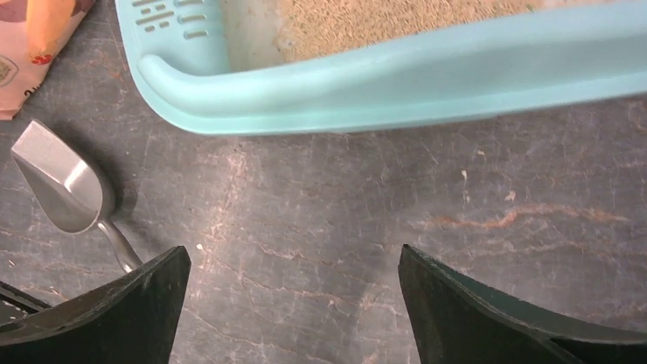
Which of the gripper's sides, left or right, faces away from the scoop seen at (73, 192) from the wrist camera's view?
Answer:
right
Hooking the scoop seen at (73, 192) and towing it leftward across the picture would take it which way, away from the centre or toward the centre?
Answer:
away from the centre
